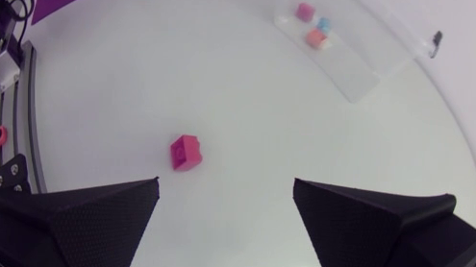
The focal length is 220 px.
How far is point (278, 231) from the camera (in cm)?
23.1
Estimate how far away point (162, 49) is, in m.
0.33
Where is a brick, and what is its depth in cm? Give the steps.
Location: (186, 152)
Edges: (181, 136), (188, 169)
Apparent span = √((188 - 181)² + (169 - 136)²) = 34 px
Real span ≈ 3.7 cm
Distance from the camera = focal length × real span / apparent span = 220 × 3.7 / 34 = 23.9 cm
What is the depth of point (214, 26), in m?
0.37
